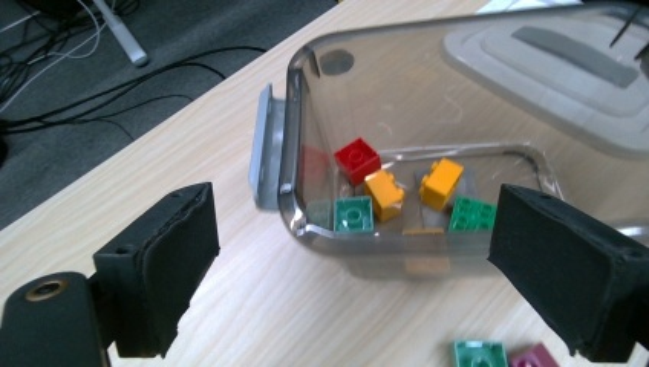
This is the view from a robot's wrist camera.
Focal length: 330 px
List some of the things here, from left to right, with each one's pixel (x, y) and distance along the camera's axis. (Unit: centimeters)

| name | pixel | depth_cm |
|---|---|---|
| green toy block | [352, 214] | 28.2 |
| red toy block | [357, 159] | 30.8 |
| orange toy block | [388, 199] | 27.4 |
| orange toy block | [437, 187] | 26.9 |
| green toy block | [469, 214] | 26.5 |
| clear plastic container | [554, 101] | 27.7 |

